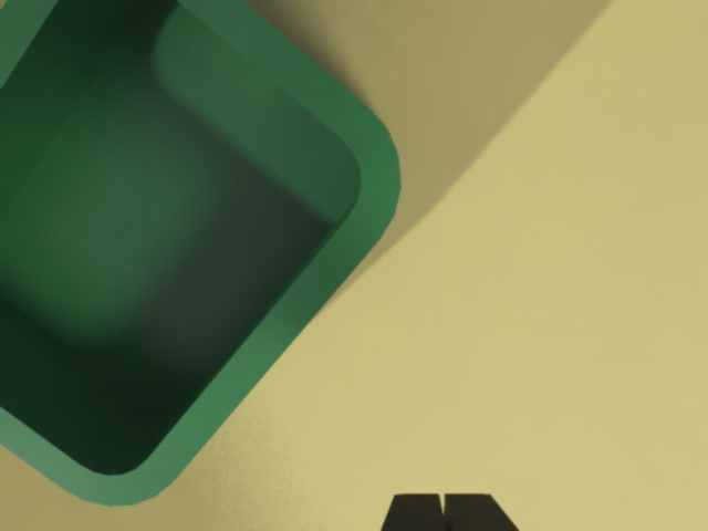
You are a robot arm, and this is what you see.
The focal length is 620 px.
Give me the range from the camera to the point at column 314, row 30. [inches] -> 5.5 inches
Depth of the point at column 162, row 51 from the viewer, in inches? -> 5.5 inches
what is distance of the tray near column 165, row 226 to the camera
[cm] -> 14.9 centimetres
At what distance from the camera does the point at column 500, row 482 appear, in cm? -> 16.2 centimetres
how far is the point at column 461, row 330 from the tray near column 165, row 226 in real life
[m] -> 0.076 metres
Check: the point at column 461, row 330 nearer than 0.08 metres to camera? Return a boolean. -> False
